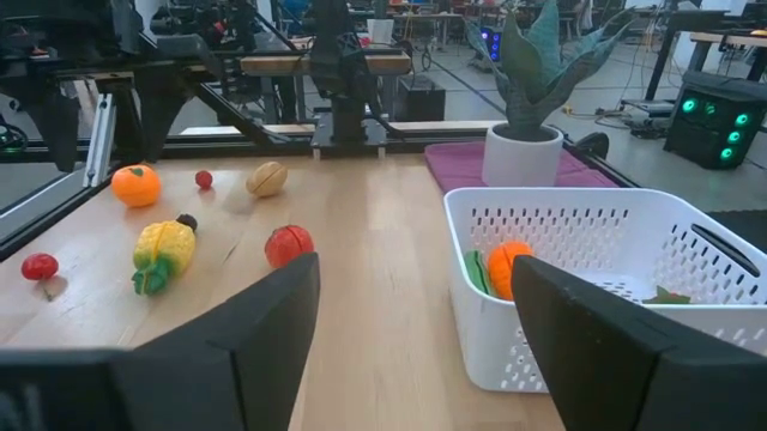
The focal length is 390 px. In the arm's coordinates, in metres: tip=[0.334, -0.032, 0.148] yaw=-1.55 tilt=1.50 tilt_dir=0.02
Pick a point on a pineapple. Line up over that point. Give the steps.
Pineapple: pixel (163, 252)
Spot straight below the gripper: below the picture
Gap right in the picture ≈ -0.210 m
Gap up in the picture ≈ 0.211 m
Picture right, in the arm's axes = (cos(yaw), sin(yaw)) = (cos(-1.55), sin(-1.55)) = (0.021, -1.000)
Picture up, in the arm's axes = (-sin(yaw), cos(yaw)) = (1.000, 0.021)
Move = gap right × picture right + gap up × picture up = -0.210 × (0.021, -1.000) + 0.211 × (1.000, 0.021) = (0.207, 0.214) m
New position = tip + move = (0.334, -0.032) + (0.207, 0.214) = (0.541, 0.182) m
Length of the move = √(0.207² + 0.214²) = 0.298 m
Already lined up (within 0.02 m)? 0.298 ≥ 0.02, so no
